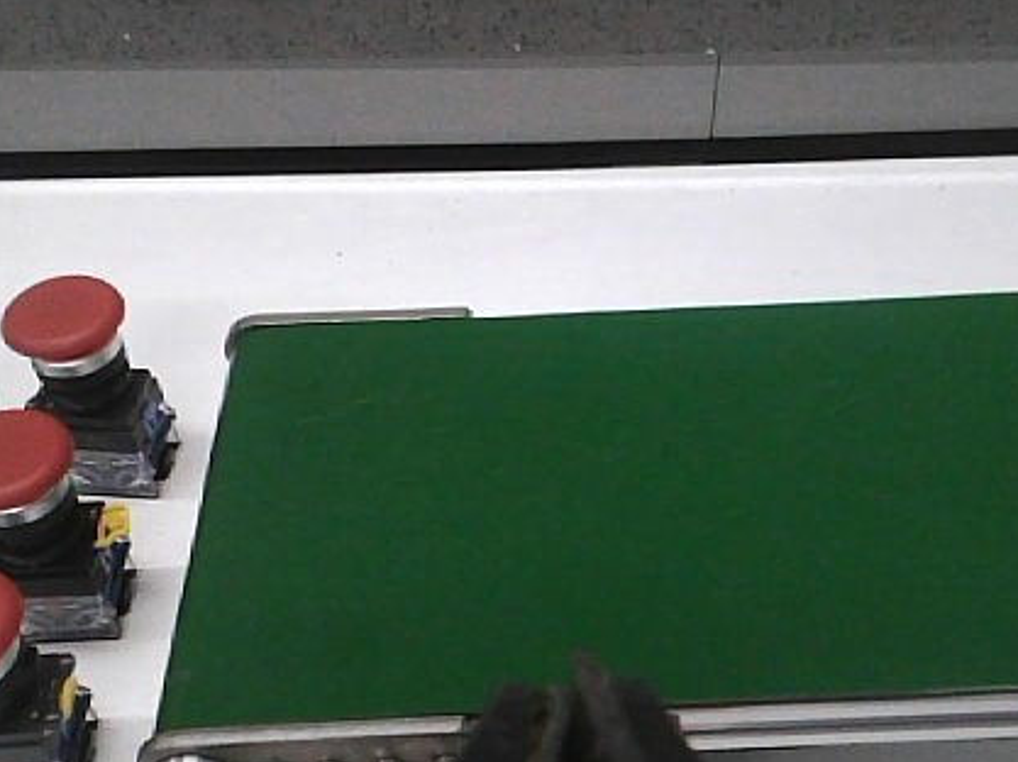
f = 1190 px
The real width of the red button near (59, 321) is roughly 3.7 cm.
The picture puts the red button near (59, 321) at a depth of 38.4 cm.
